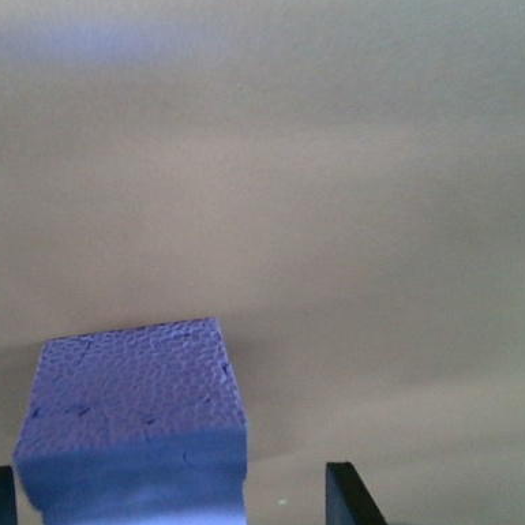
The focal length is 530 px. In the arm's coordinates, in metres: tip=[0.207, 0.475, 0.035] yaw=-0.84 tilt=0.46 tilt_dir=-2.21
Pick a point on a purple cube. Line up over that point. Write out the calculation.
Purple cube: pixel (137, 456)
Where the gripper would land: (172, 470)
Gap right in the picture ≈ -0.009 m
Gap up in the picture ≈ 0.024 m
Picture right, in the arm's axes = (cos(yaw), sin(yaw)) = (cos(-0.84), sin(-0.84)) = (0.667, -0.745)
Picture up, in the arm's axes = (-sin(yaw), cos(yaw)) = (0.745, 0.667)
Move = gap right · picture right + gap up · picture up = -0.009 · (0.667, -0.745) + 0.024 · (0.745, 0.667) = (0.012, 0.023) m
Goal = tip + move = (0.207, 0.475) + (0.012, 0.023) = (0.219, 0.498) m
Length of the move = √(0.012² + 0.023²) = 0.026 m
Lined up before moving (within 0.02 m)? 0.026 ≥ 0.02, so no
